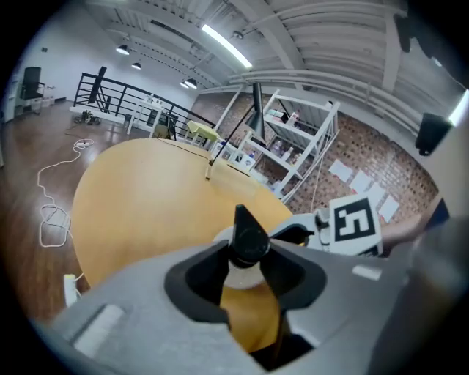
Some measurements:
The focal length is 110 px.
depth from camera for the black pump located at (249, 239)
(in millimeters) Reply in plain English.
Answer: In this image, the depth of the black pump located at (249, 239) is roughly 90 mm.
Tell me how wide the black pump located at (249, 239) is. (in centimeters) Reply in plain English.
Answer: A gripper closing on the black pump located at (249, 239) needs an opening of about 3.2 cm.
